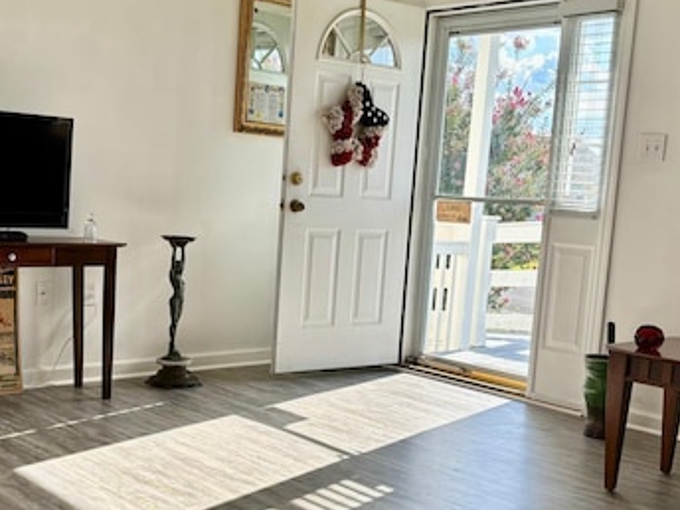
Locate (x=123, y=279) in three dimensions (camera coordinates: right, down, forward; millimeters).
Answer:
(-1166, 132, 5122)

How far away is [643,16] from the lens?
4841 mm

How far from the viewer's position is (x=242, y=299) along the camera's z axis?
225 inches

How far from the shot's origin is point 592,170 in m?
4.99

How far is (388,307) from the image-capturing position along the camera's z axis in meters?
5.83

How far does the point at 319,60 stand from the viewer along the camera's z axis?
5.31m

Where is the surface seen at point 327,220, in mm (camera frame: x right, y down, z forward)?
(-76, -193, 5466)

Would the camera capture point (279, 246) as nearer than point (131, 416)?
No

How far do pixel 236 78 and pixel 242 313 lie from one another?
1.37 metres

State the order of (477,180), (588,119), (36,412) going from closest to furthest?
1. (36,412)
2. (588,119)
3. (477,180)

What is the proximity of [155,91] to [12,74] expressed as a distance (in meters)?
0.82

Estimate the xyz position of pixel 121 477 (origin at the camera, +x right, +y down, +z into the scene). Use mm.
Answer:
(-797, 811, 3436)

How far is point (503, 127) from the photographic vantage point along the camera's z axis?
19.7 ft

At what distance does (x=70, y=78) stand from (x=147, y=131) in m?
0.53

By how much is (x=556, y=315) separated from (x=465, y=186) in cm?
119

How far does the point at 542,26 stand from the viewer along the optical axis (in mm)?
5447

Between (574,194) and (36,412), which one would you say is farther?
(574,194)

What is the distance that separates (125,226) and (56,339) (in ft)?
2.31

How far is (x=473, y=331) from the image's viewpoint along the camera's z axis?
21.3 ft

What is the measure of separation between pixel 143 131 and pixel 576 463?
9.04 ft

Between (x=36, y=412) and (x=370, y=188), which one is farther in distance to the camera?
(x=370, y=188)

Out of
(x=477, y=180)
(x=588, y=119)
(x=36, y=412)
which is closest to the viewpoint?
(x=36, y=412)

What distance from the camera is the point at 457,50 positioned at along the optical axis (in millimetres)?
5953
